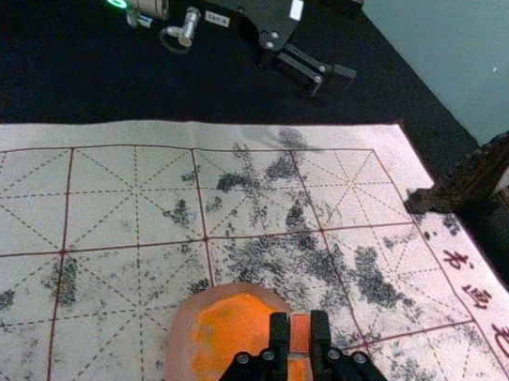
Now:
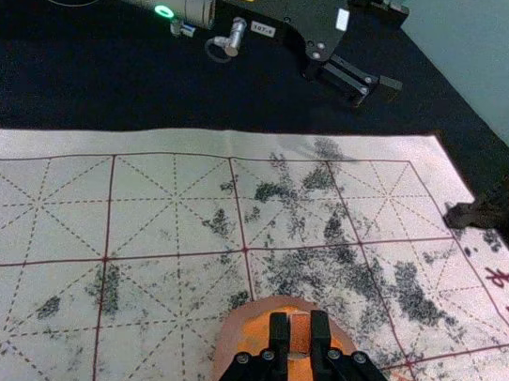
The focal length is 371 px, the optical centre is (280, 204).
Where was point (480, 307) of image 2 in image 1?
[437, 288]
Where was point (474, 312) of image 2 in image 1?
[431, 293]
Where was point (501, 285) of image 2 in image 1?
[459, 267]
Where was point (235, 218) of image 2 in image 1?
[196, 208]
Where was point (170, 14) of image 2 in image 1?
[123, 4]
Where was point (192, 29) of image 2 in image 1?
[150, 20]
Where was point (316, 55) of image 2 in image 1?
[270, 45]
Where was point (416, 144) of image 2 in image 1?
[380, 133]
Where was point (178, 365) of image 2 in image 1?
[137, 353]
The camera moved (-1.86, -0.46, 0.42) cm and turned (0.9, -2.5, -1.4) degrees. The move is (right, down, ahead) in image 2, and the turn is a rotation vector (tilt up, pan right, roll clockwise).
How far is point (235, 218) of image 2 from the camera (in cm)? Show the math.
Same point in image 1: (196, 208)
Lens distortion: small
Without the rotation = (196, 208) rotated by (-0.9, 2.5, 1.4) degrees = (213, 212)
Shift in x = 213 - 235 = -22 px
Pixels from centre = 213 - 280 = -67 px
Depth = (focal length * move right - pixels from centre * move ahead) / shift = (371 * (-1.86) - (-67) * 0.42) / (-22) = (-690.06 - (-28.14)) / (-22) = -661.92 / (-22) = 30.1 cm
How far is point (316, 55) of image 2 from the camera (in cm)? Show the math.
Same point in image 1: (270, 45)
Lens distortion: small
Without the rotation = (270, 45) rotated by (-0.9, 2.5, 1.4) degrees = (290, 52)
Shift in x = 290 - 316 = -26 px
Pixels from centre = 290 - 280 = 10 px
Depth = (focal length * move right - pixels from centre * move ahead) / shift = (371 * (-1.86) - 10 * 0.42) / (-26) = (-690.06 - 4.2) / (-26) = -694.26 / (-26) = 26.7 cm
